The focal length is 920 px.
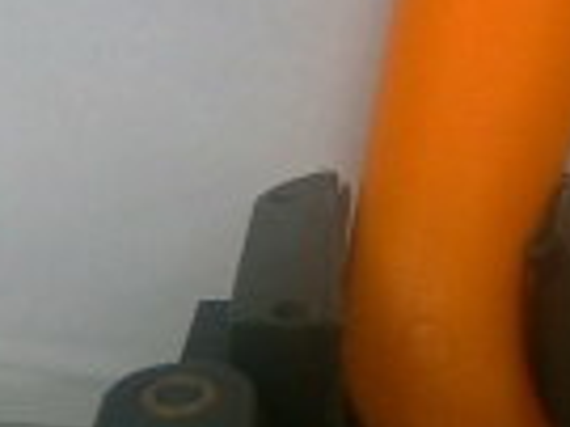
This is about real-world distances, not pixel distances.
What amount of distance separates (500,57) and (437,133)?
0.01 m

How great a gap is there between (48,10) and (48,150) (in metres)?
0.02

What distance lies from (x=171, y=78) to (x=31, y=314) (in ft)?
0.11

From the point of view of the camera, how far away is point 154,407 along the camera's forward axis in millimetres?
70

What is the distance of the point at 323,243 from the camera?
0.08 m

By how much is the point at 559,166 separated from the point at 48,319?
0.211ft

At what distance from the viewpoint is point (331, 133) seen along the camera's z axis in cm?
11.4

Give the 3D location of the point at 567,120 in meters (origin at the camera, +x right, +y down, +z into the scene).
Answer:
(0.028, -0.009, 0.088)

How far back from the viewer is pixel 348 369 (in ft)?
0.28

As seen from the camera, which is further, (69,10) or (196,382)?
(69,10)

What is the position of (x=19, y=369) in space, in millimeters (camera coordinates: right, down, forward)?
(-32, 19, 115)

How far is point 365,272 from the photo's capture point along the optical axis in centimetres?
8.6

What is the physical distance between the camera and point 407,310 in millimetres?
83

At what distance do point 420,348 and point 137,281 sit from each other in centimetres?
4.4

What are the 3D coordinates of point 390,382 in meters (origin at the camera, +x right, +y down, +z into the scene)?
(0.010, 0.016, 0.083)

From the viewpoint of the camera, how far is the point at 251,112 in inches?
4.54

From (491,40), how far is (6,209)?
63mm

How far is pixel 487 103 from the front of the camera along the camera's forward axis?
3.46 inches

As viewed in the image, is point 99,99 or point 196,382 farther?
point 99,99

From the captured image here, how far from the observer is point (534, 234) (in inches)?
3.39

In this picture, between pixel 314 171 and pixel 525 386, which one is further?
pixel 314 171
